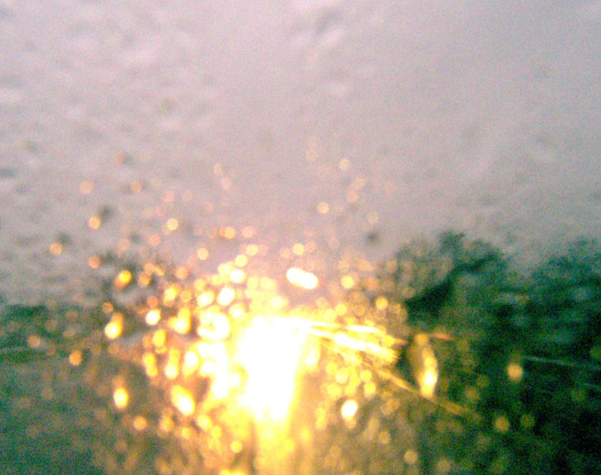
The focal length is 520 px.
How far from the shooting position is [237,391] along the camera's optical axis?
1094 centimetres

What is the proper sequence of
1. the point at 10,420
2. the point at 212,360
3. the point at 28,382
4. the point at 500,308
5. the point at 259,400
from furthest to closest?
the point at 500,308 > the point at 212,360 > the point at 28,382 > the point at 259,400 > the point at 10,420

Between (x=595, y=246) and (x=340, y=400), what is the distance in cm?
8062

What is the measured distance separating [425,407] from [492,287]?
41.3m

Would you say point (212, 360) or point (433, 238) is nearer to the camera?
point (212, 360)

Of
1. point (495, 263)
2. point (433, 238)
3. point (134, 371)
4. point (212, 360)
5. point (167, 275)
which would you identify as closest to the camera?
point (134, 371)

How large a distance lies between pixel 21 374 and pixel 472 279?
44069mm

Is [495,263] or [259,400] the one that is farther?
[495,263]

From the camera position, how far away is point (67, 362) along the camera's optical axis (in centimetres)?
1986

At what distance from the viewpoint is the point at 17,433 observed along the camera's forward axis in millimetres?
7312

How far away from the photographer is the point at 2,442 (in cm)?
670

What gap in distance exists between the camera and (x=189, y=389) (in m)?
11.4

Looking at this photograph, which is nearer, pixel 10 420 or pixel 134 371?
pixel 10 420

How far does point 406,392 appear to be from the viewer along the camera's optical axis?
33.8 ft

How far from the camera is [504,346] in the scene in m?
8.94

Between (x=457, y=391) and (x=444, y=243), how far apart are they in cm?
5564

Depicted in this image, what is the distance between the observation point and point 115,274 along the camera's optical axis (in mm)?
39167

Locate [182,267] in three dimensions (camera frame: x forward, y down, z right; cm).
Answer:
(7268, 432, -1685)

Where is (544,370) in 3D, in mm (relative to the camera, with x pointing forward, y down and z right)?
(8317, 2131, 3826)

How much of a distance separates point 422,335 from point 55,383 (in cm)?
995

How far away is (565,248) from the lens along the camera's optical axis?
264ft

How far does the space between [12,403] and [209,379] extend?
15.6ft

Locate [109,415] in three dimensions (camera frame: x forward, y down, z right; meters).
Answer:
(8.61, 3.13, -3.39)
